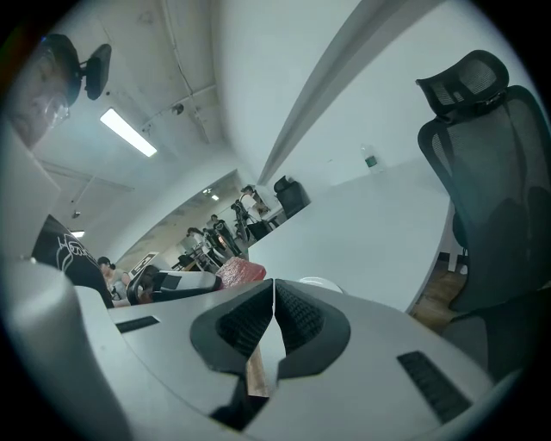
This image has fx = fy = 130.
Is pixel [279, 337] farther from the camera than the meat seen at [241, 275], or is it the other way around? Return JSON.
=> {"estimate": "pixel [279, 337]"}
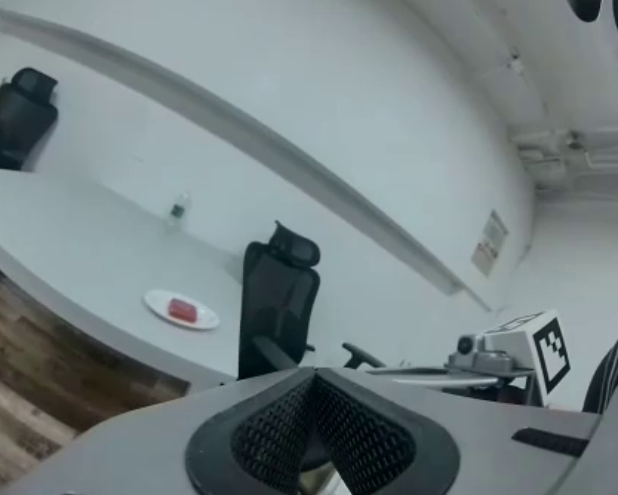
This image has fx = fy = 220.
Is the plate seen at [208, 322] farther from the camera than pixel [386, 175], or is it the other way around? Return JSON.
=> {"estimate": "pixel [386, 175]"}
